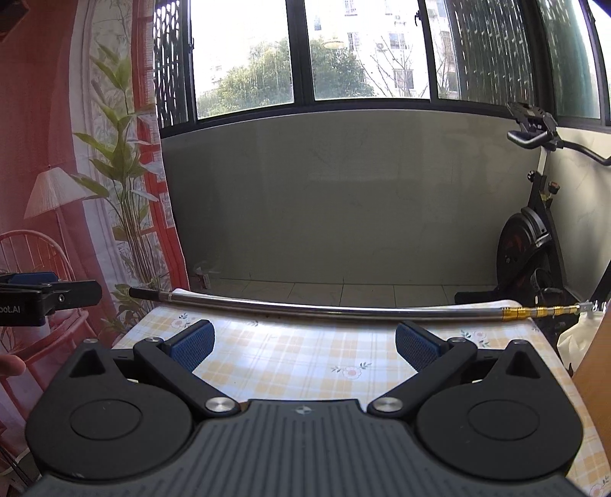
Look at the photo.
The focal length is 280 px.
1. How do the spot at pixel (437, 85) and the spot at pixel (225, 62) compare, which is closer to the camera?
the spot at pixel (437, 85)
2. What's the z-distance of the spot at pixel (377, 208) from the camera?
4.8 ft
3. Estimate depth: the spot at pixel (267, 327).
1.9 ft
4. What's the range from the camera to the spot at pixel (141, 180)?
3.0 ft
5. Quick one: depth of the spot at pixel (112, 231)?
2.7 ft
